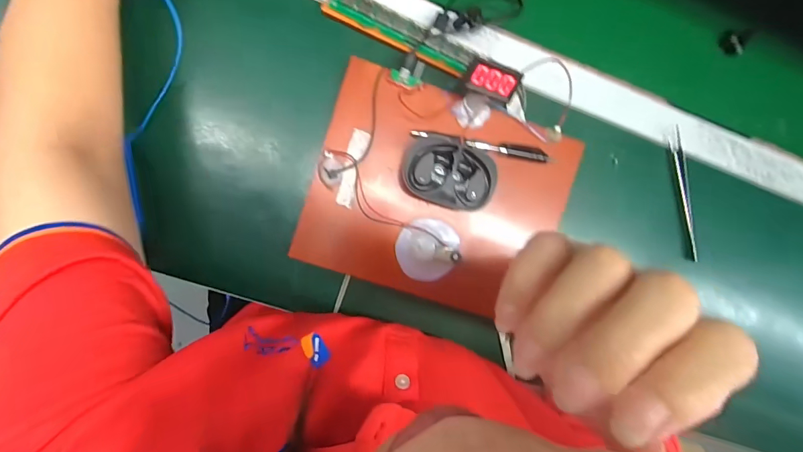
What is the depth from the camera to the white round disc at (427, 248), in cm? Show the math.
Edges: (394, 249), (459, 249)
True size across the line of sight ≈ 6.3 cm
Size in the image = 459 − 394 = 65 px
Focal length ≈ 400 px
Depth = focal length × true size / size in the image = 400 × 6.3 / 65 = 38.8 cm
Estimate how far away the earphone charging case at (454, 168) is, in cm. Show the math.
Edges: (403, 157), (496, 186)
True size across the line of sight ≈ 9.3 cm
Size in the image = √((496 − 403)² + (186 − 157)²) = 97 px
Depth = focal length × true size / size in the image = 400 × 9.3 / 97 = 38.4 cm
